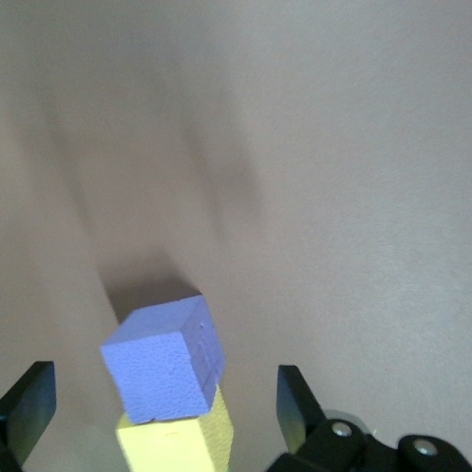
Expressed in the hand's own frame, the displacement to the matte yellow foam cube at column 189, row 444 is 0.9cm right, 7.6cm down and 7.2cm forward.
The horizontal offset in the image from the tool tip to the purple block at column 164, row 359 is 0.6cm left.
The fingertips would draw level with the purple block at column 164, row 359 after a forward move of 6.4cm.
